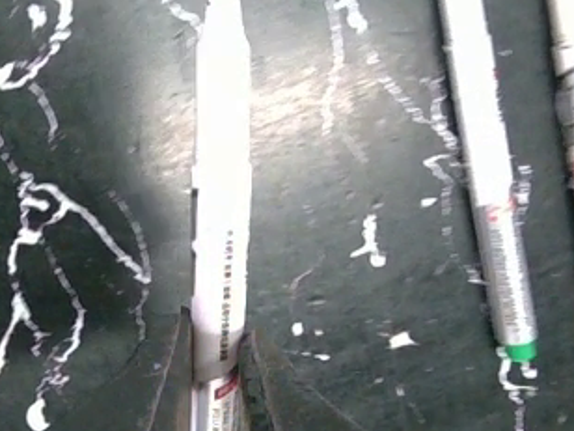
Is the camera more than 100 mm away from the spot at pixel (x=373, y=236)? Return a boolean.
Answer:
true
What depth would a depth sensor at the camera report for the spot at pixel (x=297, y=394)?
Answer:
about 102 mm
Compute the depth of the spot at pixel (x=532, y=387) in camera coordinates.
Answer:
about 244 mm
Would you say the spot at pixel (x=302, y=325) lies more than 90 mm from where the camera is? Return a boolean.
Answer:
true
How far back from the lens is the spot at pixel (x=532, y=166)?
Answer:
about 216 mm
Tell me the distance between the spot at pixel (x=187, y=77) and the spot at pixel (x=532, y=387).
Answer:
about 154 mm
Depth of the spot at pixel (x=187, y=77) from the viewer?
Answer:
about 173 mm
